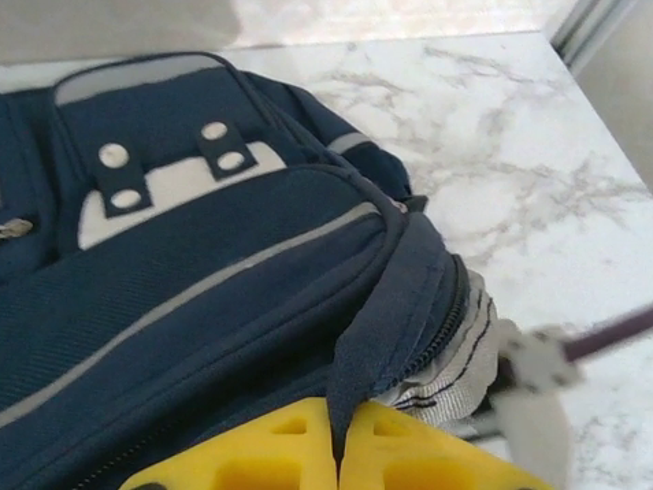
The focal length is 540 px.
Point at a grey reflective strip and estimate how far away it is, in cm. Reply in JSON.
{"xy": [106, 80], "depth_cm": 37.4}
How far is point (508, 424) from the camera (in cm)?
18.2
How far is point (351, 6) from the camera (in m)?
0.501
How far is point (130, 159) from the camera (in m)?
0.337
